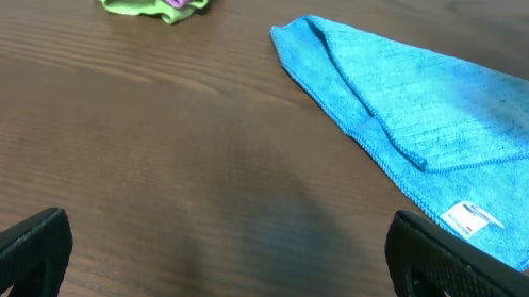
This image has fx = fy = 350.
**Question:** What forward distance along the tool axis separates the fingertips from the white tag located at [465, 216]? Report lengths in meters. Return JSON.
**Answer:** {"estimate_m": 0.121}

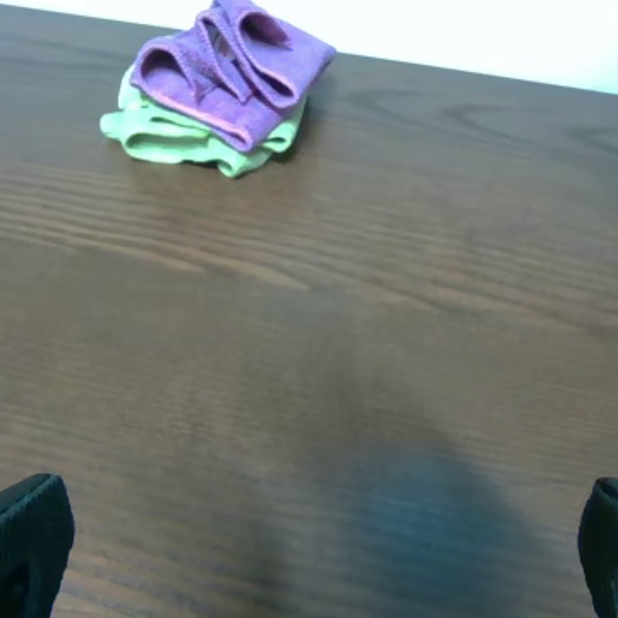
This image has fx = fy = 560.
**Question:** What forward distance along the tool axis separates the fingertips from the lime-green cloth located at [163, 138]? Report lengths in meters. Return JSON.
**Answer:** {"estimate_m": 0.320}

